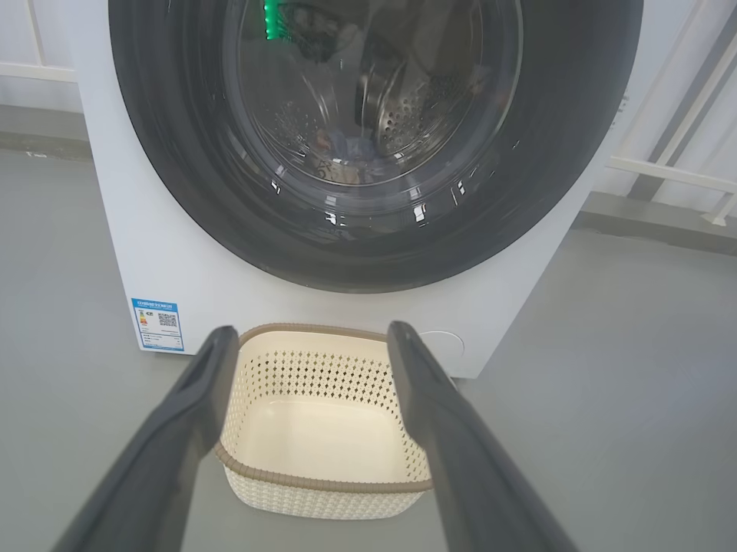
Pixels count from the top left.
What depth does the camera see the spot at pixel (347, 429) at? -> Approximately 22.1 in
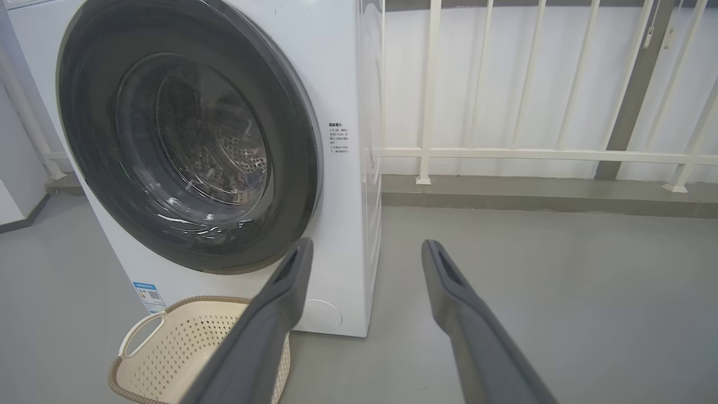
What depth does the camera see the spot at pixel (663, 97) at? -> Approximately 38.6 in
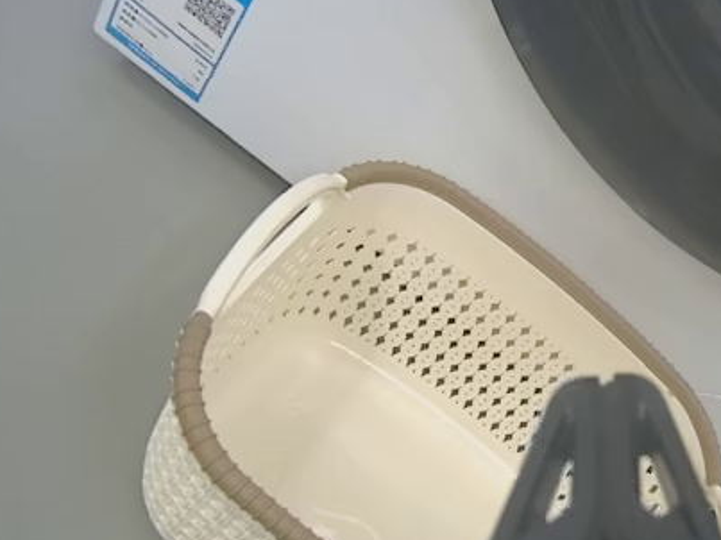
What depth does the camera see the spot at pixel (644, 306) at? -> Approximately 20.1 in
